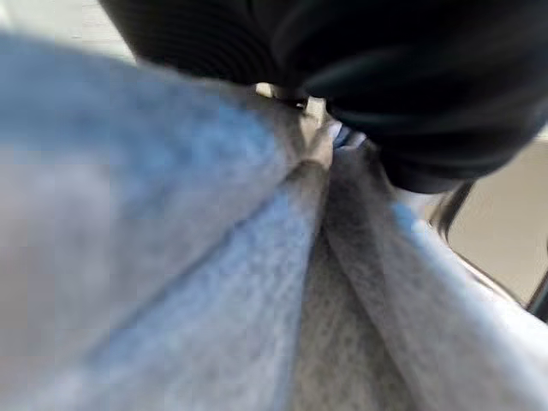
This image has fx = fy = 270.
Has the spot at pixel column 277, row 128 got more than 3 cm of space between it and the camera? (Y/N)
Y.

Guess how far the spot at pixel column 407, row 287 is from the lens. Use a full sentence.
From where the picture was taken, the spot at pixel column 407, row 287 is about 6.6 cm away.

So how far away from us is the spot at pixel column 336, row 65 in this picture? Use a full sentence.
From the lens, the spot at pixel column 336, row 65 is about 5.6 cm away.

camera to the spot at pixel column 32, row 336 distance pls
Use a full sentence.
Along the camera's viewing axis, the spot at pixel column 32, row 336 is 3.5 cm out.

